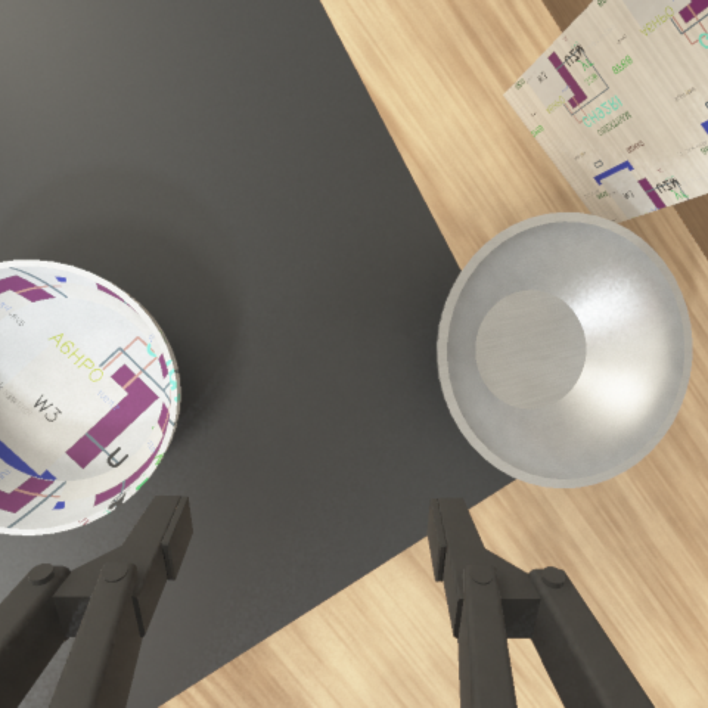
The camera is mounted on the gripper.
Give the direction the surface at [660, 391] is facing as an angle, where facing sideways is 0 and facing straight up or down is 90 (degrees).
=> 24
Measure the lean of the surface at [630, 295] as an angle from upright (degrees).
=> 37
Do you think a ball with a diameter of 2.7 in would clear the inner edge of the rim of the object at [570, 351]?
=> yes
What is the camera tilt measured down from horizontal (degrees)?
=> 81
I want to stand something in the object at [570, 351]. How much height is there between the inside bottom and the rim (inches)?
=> 1.4
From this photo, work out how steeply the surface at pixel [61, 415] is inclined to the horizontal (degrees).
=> 0
